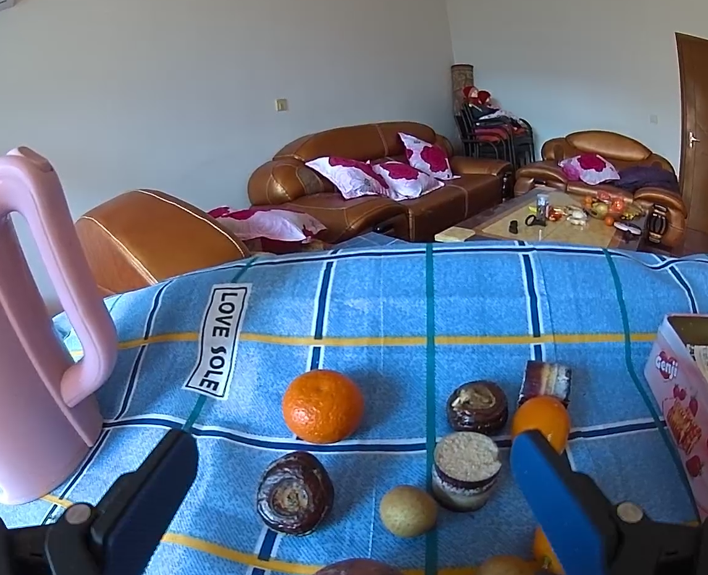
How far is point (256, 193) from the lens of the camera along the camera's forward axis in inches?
92.17

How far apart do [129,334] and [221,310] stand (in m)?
0.10

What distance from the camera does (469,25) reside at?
3.51 m

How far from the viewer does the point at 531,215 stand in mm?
1646

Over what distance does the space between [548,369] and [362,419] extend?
0.12 m

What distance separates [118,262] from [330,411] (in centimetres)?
97.1

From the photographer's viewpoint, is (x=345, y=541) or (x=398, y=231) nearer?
(x=345, y=541)

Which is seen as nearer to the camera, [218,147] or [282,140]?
[218,147]

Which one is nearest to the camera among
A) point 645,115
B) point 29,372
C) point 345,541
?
point 345,541

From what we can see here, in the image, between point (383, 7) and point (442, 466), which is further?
point (383, 7)

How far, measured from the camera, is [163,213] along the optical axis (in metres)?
0.97

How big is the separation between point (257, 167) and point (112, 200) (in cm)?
148.5

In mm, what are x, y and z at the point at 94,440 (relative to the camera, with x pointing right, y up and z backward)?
(-195, -109, -216)

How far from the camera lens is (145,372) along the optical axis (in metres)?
0.27

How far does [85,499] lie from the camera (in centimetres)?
16.6

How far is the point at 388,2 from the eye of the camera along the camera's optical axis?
114.34 inches

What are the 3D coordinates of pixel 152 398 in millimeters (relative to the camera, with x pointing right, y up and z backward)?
(-153, -80, -247)

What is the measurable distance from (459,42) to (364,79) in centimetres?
178.1

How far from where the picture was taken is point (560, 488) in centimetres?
7.0

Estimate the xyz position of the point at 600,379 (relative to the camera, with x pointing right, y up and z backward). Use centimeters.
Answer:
(17.6, -6.1, -22.1)

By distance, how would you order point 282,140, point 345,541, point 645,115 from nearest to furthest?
point 345,541
point 282,140
point 645,115

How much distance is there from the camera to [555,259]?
27.2 centimetres

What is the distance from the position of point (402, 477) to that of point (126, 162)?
2.20m
